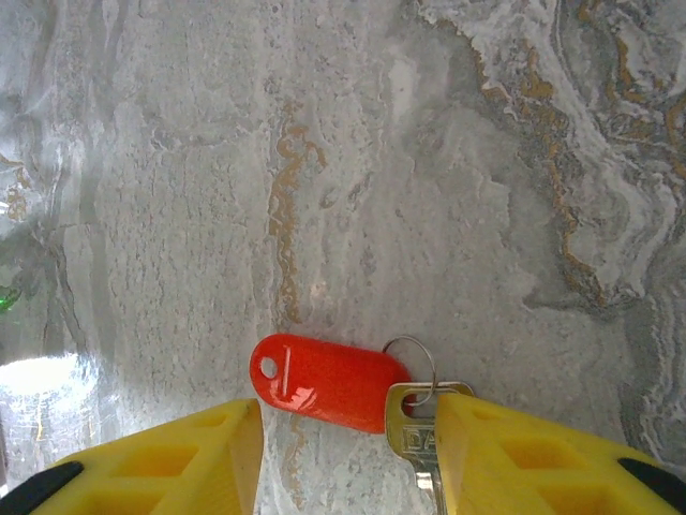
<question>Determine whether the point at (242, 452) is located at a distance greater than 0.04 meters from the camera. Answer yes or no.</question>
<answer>Yes</answer>
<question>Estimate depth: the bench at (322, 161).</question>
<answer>Approximately 0.129 meters</answer>
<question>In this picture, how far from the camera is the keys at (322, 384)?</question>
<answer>Approximately 0.114 meters</answer>
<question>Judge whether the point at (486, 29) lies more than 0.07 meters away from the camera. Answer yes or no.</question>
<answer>Yes</answer>
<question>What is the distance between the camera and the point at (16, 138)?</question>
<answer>Approximately 0.226 meters</answer>
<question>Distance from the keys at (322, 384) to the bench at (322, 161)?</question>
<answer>Approximately 0.066 meters</answer>
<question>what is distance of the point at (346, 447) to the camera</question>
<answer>Approximately 0.118 meters</answer>
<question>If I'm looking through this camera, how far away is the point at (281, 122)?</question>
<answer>Approximately 0.138 meters</answer>
